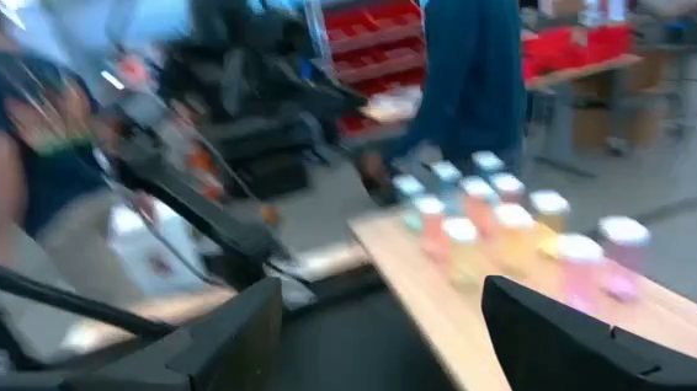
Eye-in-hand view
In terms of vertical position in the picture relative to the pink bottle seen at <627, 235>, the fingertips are further down.
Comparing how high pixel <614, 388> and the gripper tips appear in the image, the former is lower.
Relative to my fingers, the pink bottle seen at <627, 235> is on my right.
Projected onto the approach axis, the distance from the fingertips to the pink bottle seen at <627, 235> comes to 18.3 centimetres.
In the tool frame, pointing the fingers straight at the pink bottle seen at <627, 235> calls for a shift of 20.6 centimetres right and 5.9 centimetres down.
